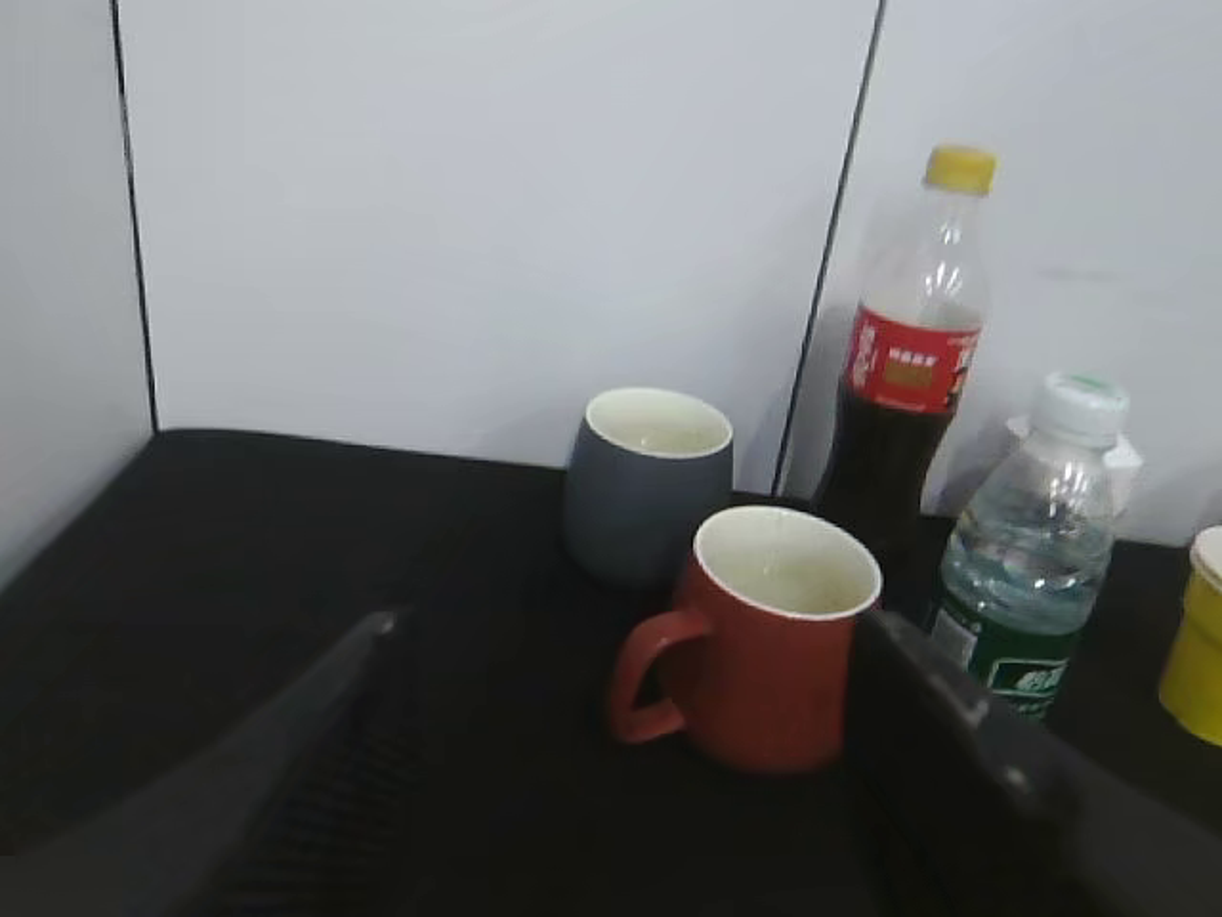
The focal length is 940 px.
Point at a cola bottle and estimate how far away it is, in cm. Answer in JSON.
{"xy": [911, 363], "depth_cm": 46.6}
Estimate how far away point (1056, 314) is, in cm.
55.3
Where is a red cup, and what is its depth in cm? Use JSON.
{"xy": [757, 639], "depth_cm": 35.9}
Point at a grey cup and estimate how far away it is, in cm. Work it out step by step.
Position in the image: (648, 480)
Opposite edges: (565, 472), (725, 503)
Span in the image = sqrt((725 - 565)^2 + (503 - 472)^2) = 163 px
Physical span: about 8.5 cm
Distance = focal length * physical span / span in the image = 940 * 8.5 / 163 = 49.0 cm
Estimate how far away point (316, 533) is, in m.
0.503
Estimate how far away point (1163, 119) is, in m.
0.508
